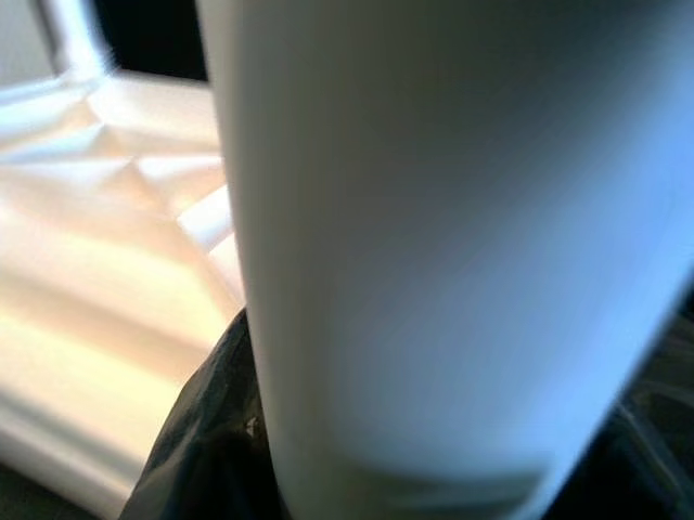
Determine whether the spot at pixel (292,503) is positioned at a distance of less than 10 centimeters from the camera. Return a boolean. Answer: true
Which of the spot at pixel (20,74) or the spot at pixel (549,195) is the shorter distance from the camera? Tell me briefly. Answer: Going with the spot at pixel (549,195).
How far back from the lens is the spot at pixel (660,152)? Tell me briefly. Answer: Estimated at 5.0 centimeters.
